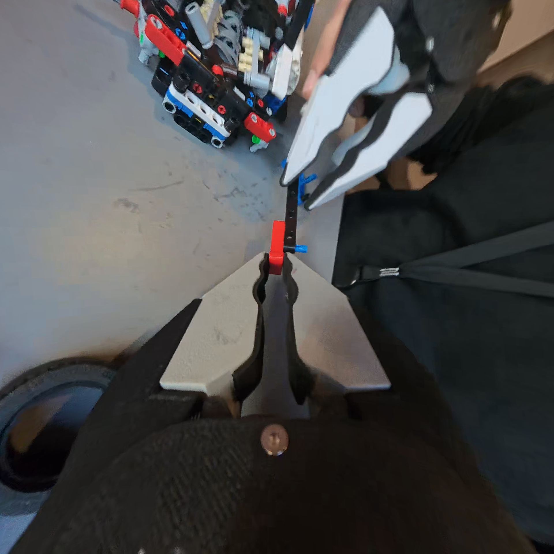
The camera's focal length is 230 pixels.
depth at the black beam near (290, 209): 16.1 cm
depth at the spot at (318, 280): 10.7 cm
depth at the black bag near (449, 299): 19.9 cm
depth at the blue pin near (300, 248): 15.4 cm
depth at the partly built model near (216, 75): 13.0 cm
